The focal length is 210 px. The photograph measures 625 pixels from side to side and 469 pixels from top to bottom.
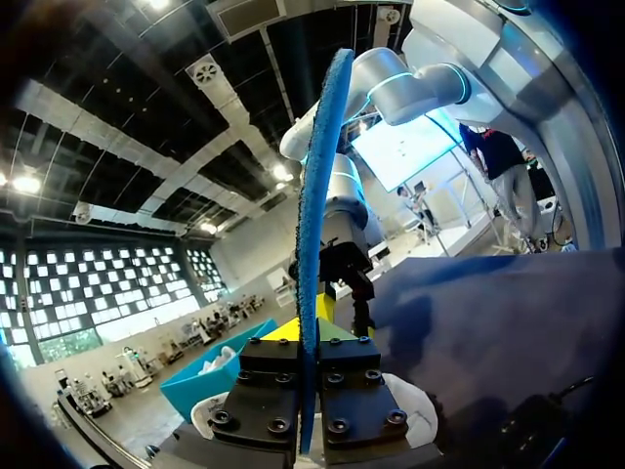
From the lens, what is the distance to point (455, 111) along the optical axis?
16.57 inches

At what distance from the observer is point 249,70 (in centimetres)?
312.6

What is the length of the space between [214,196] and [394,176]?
19.722 feet

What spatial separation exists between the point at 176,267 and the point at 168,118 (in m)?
5.962

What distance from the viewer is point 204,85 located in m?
2.830

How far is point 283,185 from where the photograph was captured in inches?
300.78

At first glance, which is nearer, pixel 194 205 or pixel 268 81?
pixel 268 81

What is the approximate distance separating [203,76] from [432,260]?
14.797ft

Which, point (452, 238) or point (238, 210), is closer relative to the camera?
point (452, 238)

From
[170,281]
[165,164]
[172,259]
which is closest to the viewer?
[165,164]

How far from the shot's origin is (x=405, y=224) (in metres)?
3.499

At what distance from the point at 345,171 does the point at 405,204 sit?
3.494 meters

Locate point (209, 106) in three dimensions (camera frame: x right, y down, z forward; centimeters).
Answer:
(-230.3, -304.2, 357.6)

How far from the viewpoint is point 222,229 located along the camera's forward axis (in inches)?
303.22

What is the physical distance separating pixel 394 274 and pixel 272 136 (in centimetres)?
573.5

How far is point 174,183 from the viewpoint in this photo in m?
4.699

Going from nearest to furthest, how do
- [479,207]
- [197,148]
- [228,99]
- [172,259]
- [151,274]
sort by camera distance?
[479,207] → [228,99] → [197,148] → [151,274] → [172,259]

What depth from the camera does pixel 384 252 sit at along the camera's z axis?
4.651m

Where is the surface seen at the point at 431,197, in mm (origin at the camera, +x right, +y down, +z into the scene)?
(2316, -799, 3433)

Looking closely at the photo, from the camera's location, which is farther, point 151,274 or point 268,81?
point 151,274

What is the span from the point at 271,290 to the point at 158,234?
4981 mm

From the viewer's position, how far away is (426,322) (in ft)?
1.156

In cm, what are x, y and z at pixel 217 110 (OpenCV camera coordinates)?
(-218.4, -301.3, 380.1)
